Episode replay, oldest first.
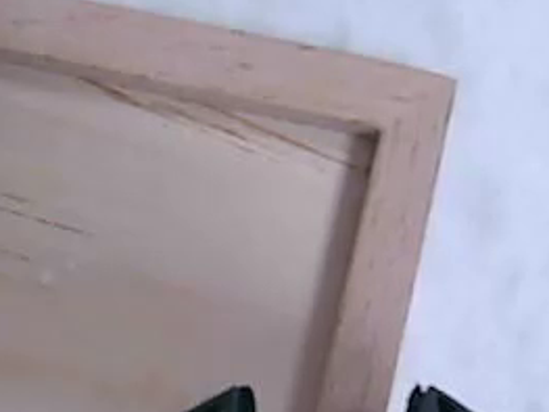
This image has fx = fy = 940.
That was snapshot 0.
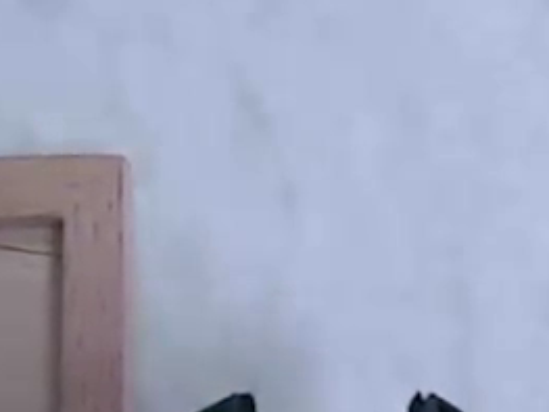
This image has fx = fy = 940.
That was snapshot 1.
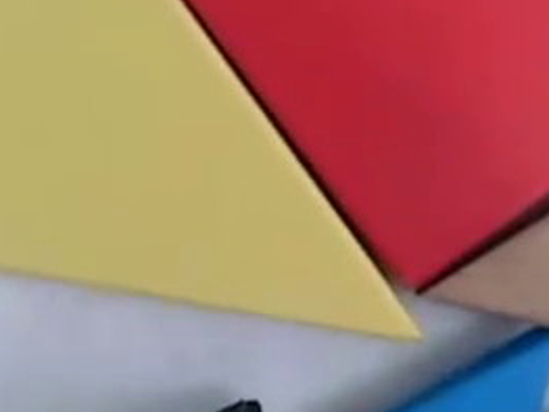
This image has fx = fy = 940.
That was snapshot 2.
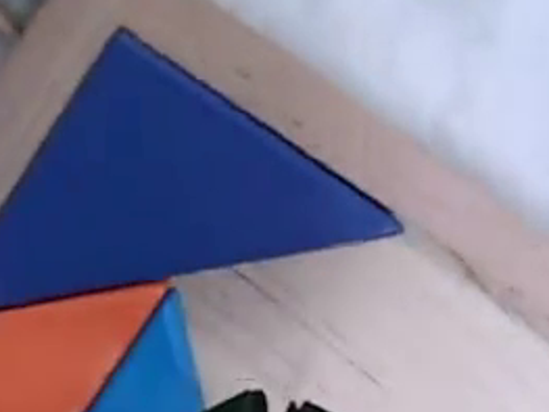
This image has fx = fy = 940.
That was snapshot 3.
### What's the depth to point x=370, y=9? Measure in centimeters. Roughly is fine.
13

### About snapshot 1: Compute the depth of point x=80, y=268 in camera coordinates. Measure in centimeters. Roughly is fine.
15

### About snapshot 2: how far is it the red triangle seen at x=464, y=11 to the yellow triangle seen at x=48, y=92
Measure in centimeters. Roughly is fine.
5

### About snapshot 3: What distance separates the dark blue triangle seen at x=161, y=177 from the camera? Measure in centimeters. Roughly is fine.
13

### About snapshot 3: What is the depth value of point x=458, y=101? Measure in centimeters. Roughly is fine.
13

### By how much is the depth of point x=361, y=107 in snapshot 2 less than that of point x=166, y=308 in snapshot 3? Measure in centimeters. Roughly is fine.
3

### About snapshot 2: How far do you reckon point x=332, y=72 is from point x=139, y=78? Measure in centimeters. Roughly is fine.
2

